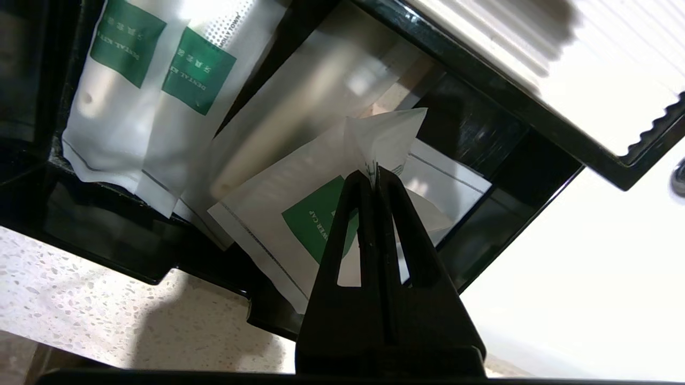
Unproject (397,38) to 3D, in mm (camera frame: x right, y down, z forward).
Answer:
(21, -58, 128)

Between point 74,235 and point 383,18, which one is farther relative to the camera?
point 74,235

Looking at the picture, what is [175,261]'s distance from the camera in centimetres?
16.5

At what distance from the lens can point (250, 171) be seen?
0.16m

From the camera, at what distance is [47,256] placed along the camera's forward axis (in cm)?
20.4

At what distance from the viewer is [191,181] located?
164 millimetres

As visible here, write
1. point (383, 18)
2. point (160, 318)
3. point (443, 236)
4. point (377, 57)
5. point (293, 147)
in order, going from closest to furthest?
point (383, 18) < point (377, 57) < point (293, 147) < point (443, 236) < point (160, 318)

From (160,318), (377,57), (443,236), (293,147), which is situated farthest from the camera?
(160,318)

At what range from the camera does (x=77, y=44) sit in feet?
0.47

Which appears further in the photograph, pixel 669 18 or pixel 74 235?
pixel 74 235

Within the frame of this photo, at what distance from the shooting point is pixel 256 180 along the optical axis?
0.14m

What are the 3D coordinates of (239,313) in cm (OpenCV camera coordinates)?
(-6.7, 7.6, 22.9)

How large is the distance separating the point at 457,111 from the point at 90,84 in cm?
15.5

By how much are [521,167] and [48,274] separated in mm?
271

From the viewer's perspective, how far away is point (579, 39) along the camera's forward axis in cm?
10.7

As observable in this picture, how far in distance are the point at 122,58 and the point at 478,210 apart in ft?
0.56

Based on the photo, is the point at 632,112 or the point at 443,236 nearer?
the point at 632,112

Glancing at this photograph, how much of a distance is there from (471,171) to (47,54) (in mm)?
192

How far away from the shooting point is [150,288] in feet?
0.71

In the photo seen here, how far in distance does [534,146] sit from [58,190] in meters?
0.22

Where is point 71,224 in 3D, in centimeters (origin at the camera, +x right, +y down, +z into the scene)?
(-11.8, 1.2, 15.2)

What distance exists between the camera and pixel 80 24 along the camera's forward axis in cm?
14.0

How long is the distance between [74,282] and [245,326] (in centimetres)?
10.8
